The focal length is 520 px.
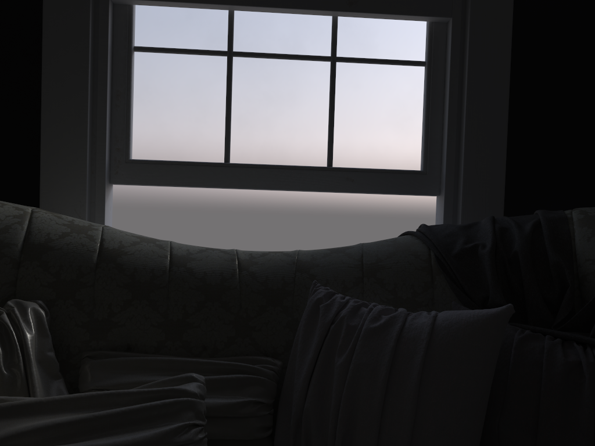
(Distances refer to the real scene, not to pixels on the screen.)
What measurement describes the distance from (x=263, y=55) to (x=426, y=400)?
5.05 feet

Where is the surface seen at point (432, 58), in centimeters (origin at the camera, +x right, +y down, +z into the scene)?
(56, -73, 214)

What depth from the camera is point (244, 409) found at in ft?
4.23

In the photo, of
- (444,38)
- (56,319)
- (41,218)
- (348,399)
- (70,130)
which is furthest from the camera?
(444,38)

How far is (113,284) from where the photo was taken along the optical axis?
148 cm

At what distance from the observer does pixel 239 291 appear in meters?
1.53

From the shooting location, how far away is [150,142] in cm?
211

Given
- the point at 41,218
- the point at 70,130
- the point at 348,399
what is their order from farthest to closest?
the point at 70,130
the point at 41,218
the point at 348,399

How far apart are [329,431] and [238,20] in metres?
1.66

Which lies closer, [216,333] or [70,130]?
[216,333]

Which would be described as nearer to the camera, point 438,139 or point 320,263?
point 320,263

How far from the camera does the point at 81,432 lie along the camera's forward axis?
1041 millimetres

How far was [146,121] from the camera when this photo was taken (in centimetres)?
211

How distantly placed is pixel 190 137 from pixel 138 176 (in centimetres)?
27

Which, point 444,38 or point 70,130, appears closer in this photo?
point 70,130

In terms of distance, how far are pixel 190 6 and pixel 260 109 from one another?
0.49 m

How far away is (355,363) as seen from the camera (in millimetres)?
1203

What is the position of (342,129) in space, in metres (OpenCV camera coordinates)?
(0.19, -0.44, 2.16)

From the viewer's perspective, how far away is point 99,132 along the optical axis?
2.02 m

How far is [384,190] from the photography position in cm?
215

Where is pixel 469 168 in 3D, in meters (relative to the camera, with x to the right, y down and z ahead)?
(0.69, -0.26, 2.08)

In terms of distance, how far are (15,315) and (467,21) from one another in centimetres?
192

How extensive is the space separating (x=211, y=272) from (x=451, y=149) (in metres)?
1.14
